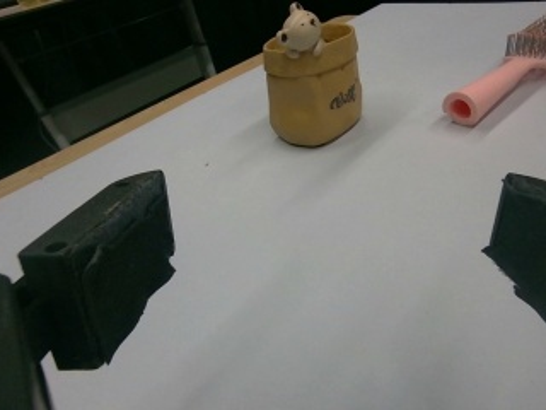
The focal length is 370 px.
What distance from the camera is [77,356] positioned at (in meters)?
0.072

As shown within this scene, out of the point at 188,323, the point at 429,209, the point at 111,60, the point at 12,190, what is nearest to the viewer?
the point at 188,323

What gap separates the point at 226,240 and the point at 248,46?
90.73 inches

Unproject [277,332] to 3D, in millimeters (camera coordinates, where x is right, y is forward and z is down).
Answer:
(3, 183, 63)

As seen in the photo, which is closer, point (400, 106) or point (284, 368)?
point (284, 368)

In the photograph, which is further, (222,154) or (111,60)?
(111,60)

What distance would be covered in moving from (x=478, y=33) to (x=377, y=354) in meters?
0.451

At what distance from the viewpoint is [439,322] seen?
16.6 centimetres

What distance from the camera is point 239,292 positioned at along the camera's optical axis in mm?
208

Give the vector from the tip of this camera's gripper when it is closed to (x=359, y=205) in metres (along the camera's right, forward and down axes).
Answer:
(0.037, 0.132, -0.001)

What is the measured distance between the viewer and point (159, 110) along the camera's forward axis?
0.505 m

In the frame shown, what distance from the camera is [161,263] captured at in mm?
92

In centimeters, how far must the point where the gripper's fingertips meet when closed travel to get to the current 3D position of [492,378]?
10.1

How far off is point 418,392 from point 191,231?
0.172m

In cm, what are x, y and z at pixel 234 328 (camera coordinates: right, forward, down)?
(-1.9, 19.0, 6.3)

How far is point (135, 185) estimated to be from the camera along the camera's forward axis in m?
0.089

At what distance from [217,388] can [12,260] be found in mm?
202

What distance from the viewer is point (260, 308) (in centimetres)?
19.6

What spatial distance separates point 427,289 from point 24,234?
0.299 m

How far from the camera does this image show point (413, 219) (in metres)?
0.221

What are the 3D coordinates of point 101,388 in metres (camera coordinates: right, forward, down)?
(-0.080, 0.181, 0.086)

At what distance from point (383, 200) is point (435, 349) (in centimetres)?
10.7

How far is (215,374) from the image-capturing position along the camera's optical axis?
0.172 m

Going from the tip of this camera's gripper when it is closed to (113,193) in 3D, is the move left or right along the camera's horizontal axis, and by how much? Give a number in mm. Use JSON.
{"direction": "left", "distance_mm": 55}

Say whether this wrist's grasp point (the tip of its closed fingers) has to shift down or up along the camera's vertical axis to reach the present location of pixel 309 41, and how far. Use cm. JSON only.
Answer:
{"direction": "up", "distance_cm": 11.5}

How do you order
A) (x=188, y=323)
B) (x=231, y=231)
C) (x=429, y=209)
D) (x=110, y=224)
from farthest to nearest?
(x=231, y=231)
(x=429, y=209)
(x=188, y=323)
(x=110, y=224)
